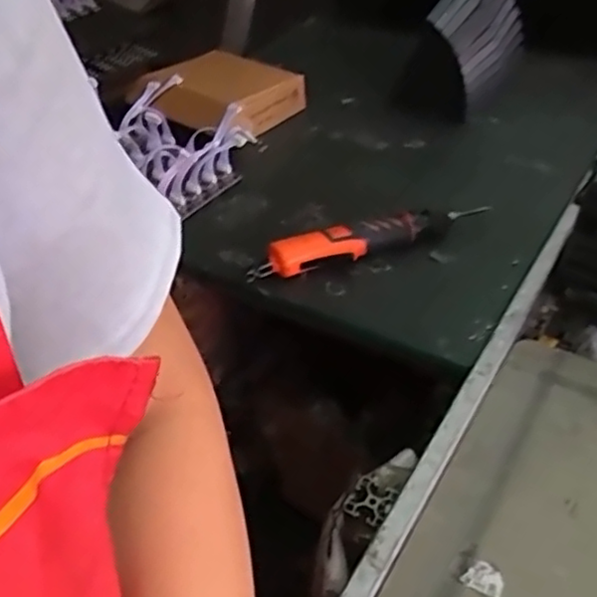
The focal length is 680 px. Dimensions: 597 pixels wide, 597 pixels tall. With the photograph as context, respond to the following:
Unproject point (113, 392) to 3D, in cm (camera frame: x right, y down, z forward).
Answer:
(-5.3, 2.7, 19.7)

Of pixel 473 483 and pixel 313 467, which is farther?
pixel 313 467

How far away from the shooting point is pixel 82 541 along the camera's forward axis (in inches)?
8.59

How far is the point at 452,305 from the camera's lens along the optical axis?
29.44 inches

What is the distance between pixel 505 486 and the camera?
1.893 feet

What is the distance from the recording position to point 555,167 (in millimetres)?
925

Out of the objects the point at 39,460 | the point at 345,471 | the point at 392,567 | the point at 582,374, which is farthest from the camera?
the point at 345,471

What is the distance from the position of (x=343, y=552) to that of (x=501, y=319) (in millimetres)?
289

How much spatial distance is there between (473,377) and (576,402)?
97 millimetres

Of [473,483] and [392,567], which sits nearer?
[392,567]

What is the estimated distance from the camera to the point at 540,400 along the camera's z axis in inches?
25.22

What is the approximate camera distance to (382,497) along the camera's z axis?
0.592m

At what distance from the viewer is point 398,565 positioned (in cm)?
52.5

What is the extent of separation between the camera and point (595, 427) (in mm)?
615

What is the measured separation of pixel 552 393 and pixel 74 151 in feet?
1.790

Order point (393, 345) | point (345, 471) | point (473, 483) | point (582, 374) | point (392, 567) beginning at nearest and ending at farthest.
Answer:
point (392, 567), point (473, 483), point (582, 374), point (393, 345), point (345, 471)

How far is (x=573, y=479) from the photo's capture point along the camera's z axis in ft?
1.885

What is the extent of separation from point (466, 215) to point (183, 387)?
0.590m

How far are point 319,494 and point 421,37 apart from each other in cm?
78.2

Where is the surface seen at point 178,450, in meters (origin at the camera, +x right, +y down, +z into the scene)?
(-0.054, 0.068, 0.304)

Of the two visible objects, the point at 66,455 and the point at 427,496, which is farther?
the point at 427,496

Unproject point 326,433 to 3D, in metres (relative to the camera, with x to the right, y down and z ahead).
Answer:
(0.049, 0.234, 1.181)

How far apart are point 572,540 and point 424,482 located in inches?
4.84
